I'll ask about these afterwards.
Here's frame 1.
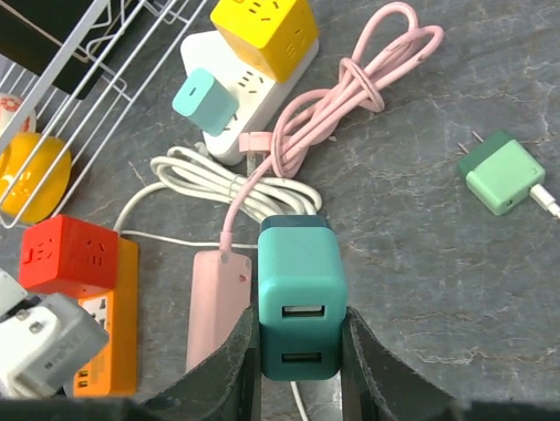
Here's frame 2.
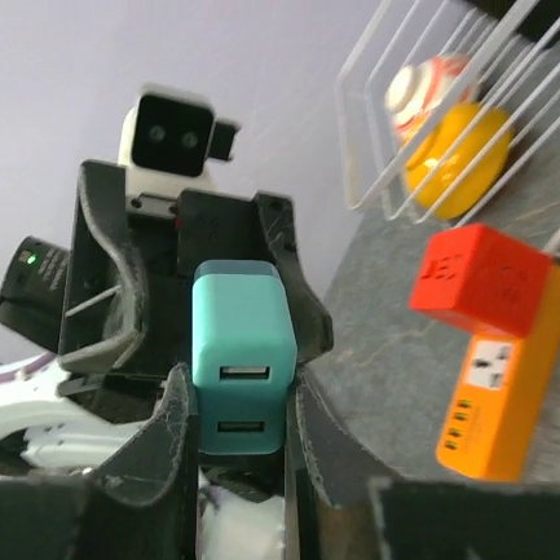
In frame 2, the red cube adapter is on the right.
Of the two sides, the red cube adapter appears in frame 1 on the left.
